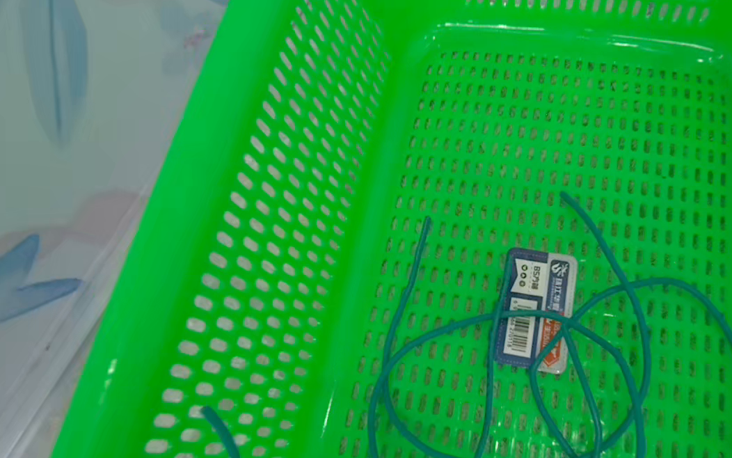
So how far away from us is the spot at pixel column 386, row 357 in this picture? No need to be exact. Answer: approx. 22 centimetres
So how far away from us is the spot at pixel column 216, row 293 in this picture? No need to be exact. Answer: approx. 18 centimetres
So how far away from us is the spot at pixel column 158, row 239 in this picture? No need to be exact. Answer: approx. 17 centimetres
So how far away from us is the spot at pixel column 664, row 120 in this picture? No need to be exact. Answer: approx. 23 centimetres
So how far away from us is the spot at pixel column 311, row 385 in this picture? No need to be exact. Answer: approx. 22 centimetres
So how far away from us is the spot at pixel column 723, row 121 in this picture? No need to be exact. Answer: approx. 22 centimetres
